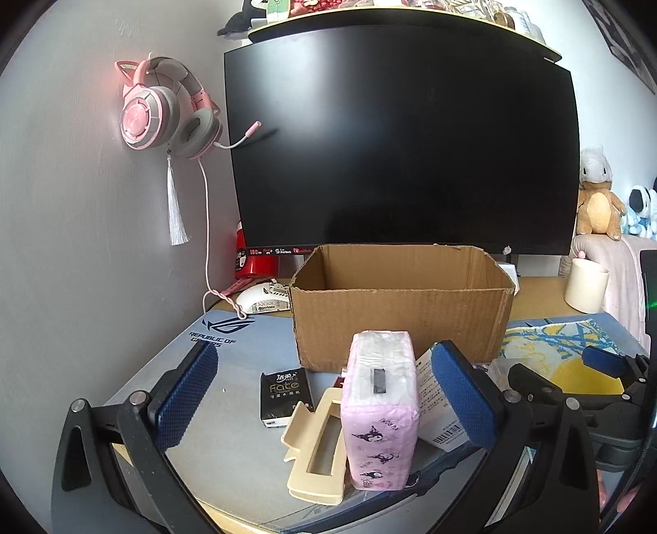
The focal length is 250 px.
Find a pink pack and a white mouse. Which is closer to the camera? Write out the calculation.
Pink pack: pixel (380, 410), depth ~ 9.7 cm
White mouse: pixel (265, 297), depth ~ 40.1 cm
Depths: 9.7 < 40.1
Closer to the camera: pink pack
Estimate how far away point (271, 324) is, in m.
0.38
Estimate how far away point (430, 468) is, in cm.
13.9
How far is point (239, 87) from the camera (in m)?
0.30
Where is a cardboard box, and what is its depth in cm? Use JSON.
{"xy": [432, 291], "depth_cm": 20.1}
